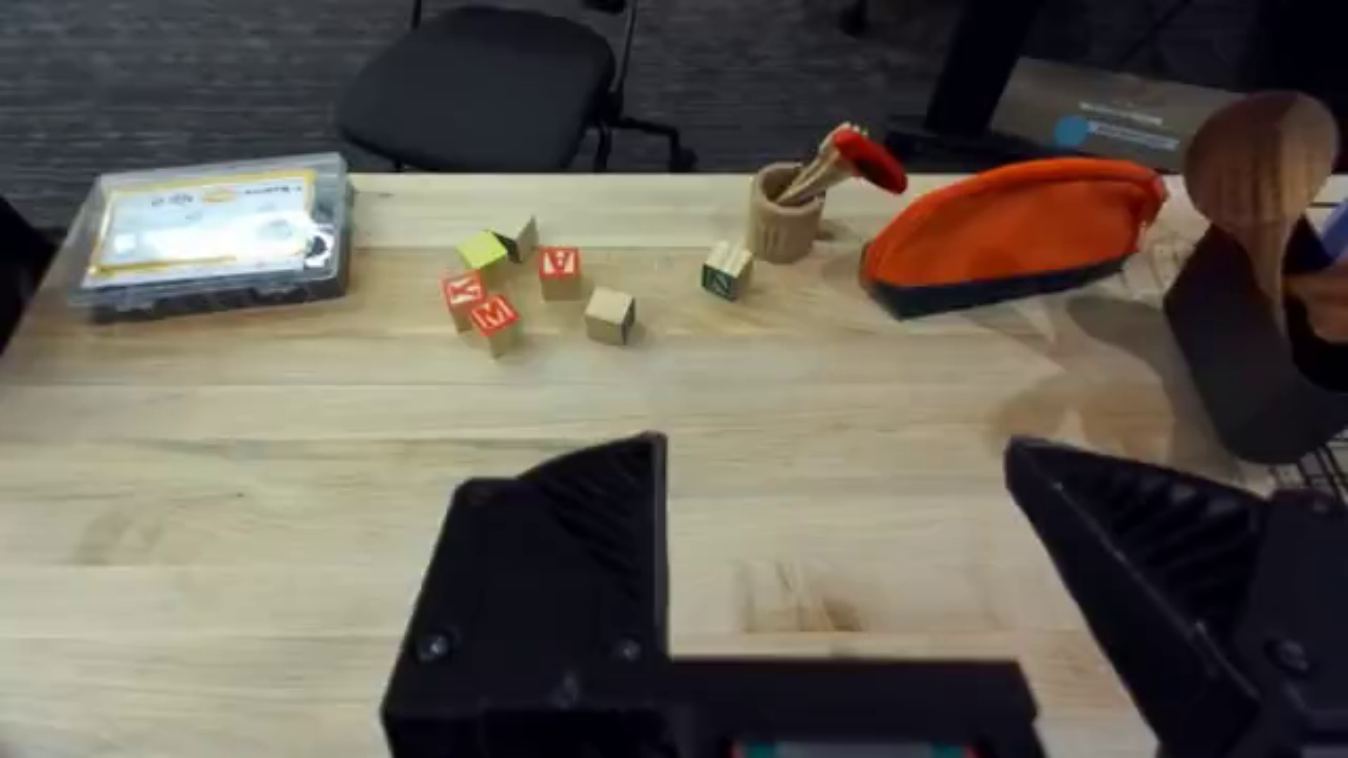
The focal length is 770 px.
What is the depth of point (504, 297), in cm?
58.2
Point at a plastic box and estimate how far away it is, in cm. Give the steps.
Location: (213, 220)
Edge pixels: (77, 250), (350, 224)
Size in pixels = sqrt((350 - 77)**2 + (250 - 224)**2) = 274 px
Actual size ~ 22.3 cm
Distance from the camera = focal length * actual size / size in pixels = 770 * 22.3 / 274 = 62.7 cm
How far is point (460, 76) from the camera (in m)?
1.45
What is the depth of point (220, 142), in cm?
205.6
